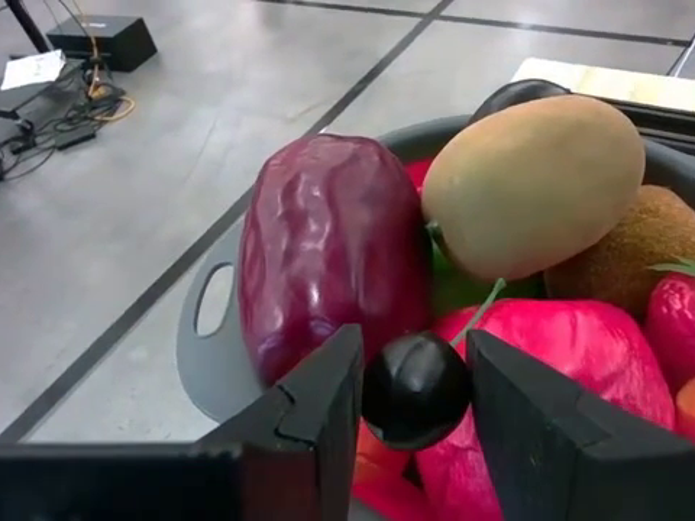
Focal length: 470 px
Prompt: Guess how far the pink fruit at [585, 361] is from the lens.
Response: Around 0.11 metres

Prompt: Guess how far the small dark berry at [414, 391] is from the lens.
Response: Around 0.09 metres

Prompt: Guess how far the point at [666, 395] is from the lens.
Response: Around 0.12 metres

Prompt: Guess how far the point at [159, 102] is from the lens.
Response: Around 2.57 metres

